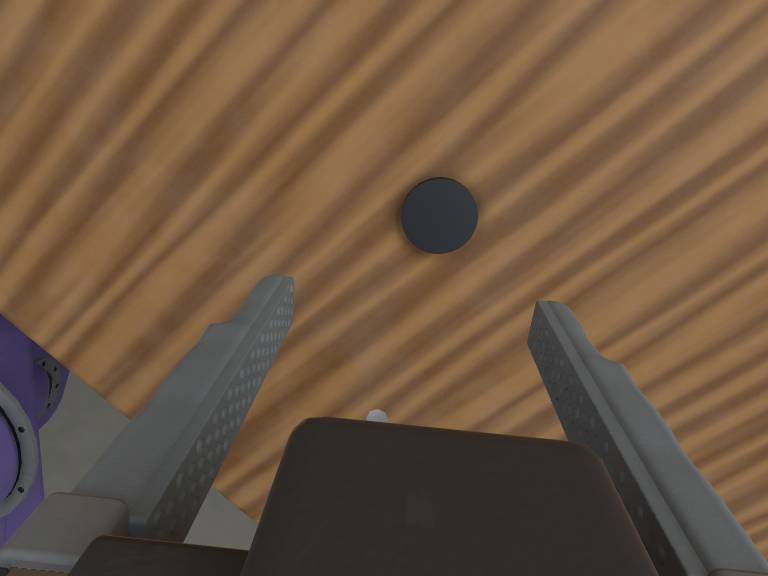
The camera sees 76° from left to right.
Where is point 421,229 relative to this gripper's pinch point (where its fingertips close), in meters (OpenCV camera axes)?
(0.012, -0.042, 0.117)

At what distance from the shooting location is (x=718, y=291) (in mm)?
296

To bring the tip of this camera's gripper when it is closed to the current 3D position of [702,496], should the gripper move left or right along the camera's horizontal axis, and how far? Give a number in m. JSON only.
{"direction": "right", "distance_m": 0.047}

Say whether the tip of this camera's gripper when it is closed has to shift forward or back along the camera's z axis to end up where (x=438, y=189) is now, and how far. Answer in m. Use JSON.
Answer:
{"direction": "forward", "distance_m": 0.107}

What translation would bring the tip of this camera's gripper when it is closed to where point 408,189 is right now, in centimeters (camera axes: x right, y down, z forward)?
(0.4, -6.4, 11.4)

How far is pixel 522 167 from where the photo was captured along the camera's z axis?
27.4 centimetres

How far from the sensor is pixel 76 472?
1.503m

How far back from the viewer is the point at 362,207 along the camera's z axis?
288 mm

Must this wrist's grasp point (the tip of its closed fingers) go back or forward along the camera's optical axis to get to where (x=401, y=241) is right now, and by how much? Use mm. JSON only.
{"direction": "forward", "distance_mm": 127}

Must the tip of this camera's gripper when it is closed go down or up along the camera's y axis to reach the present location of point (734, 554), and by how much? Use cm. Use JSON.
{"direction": "down", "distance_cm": 3.4}

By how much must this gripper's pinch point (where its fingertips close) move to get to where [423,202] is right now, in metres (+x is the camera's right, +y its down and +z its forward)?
(0.013, -0.056, 0.111)

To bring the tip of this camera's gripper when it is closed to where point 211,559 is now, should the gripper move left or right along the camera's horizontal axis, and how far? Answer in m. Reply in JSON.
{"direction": "left", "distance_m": 0.030}

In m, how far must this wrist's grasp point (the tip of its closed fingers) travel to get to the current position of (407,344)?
0.157

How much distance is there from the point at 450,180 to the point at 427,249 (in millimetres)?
42

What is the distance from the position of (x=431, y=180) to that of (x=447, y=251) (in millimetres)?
43

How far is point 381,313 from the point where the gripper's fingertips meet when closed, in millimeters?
147

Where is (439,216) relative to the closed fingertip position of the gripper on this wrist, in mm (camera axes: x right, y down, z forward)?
(22, -49, 113)

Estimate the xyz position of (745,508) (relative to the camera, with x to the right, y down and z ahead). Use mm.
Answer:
(265, 162, 360)

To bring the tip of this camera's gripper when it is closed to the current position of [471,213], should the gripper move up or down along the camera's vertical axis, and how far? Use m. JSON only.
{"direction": "up", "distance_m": 0.050}

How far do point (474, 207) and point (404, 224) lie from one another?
4.1 centimetres
